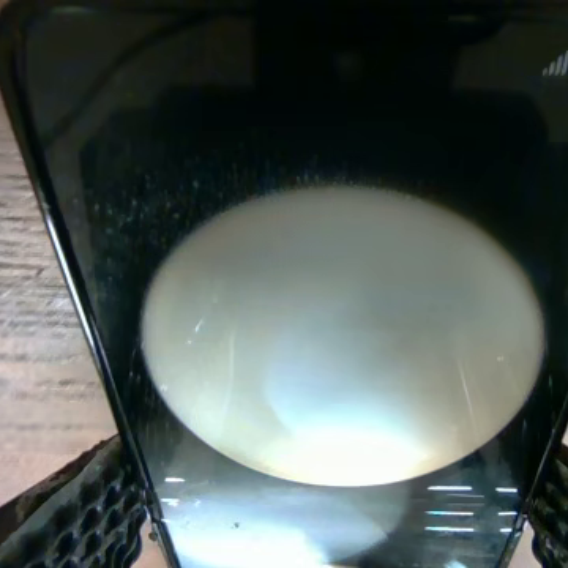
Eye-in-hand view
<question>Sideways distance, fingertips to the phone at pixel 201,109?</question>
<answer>left by 15 millimeters</answer>
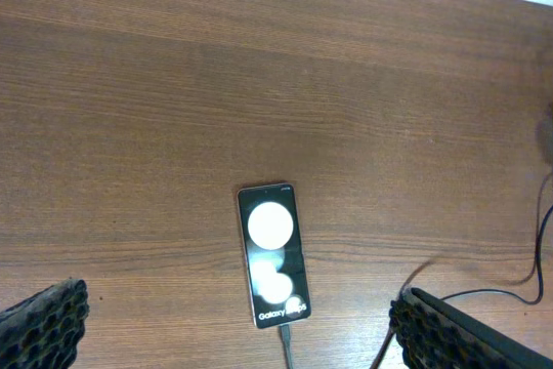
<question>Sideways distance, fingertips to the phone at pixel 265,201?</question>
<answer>right by 22 millimeters</answer>
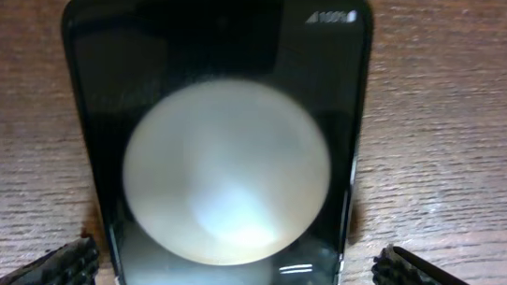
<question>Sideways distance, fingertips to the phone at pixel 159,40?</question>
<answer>left by 19 millimeters</answer>
